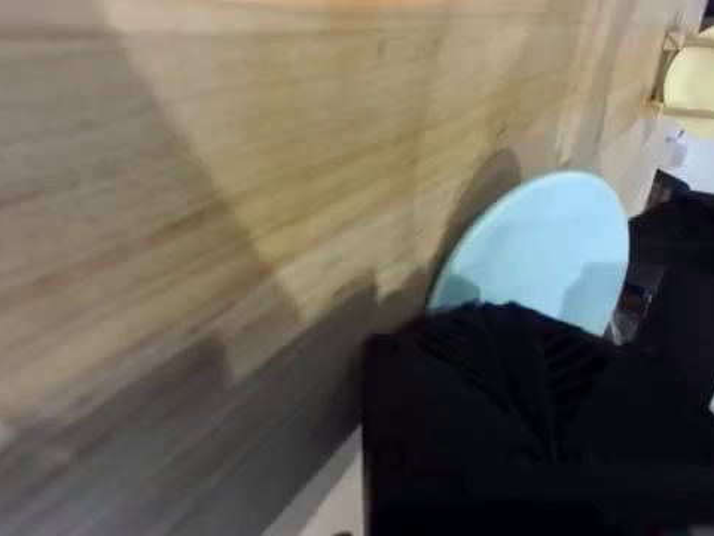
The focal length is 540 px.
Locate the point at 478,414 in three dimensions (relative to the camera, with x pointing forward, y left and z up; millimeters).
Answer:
(138, -31, -37)

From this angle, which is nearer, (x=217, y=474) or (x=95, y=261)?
(x=95, y=261)

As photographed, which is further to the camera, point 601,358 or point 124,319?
point 601,358

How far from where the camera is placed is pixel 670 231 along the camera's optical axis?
0.290 m

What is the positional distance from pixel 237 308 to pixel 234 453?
0.116 feet

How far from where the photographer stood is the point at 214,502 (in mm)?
118

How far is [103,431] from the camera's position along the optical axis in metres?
0.087

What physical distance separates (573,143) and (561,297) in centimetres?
14.8

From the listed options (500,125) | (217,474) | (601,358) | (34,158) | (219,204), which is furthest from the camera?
(500,125)

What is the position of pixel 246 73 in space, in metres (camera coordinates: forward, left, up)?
(0.091, 0.019, 0.033)

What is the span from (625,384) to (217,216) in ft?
0.391

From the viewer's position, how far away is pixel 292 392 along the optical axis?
0.436 feet

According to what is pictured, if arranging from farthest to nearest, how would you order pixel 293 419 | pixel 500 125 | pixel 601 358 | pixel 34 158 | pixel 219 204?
pixel 500 125 > pixel 601 358 > pixel 293 419 > pixel 219 204 > pixel 34 158

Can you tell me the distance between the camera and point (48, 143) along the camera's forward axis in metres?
0.067

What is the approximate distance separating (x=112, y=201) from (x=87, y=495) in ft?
0.159

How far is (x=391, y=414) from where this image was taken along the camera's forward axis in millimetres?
138

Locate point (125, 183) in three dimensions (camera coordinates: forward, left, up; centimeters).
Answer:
(7.8, 3.3, 1.2)

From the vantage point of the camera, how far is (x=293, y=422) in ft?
0.451

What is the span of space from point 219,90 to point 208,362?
0.163ft

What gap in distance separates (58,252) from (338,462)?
12.0cm

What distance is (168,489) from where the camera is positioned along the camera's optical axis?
10.4 cm

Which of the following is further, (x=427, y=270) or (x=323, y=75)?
(x=427, y=270)

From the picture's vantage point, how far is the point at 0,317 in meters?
0.068
